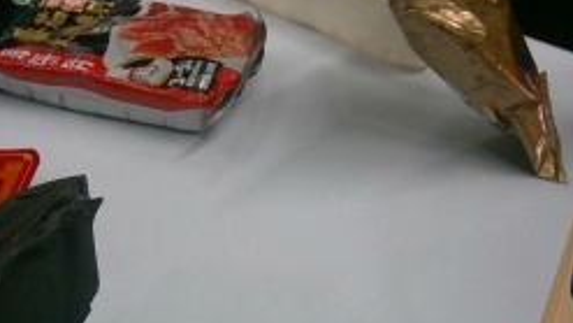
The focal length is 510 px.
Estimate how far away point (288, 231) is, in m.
0.25
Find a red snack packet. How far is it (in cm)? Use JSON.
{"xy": [98, 52], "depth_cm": 31.4}
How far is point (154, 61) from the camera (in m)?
0.30
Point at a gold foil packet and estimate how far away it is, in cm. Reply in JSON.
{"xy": [448, 5], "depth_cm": 27.5}
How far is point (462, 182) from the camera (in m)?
0.31
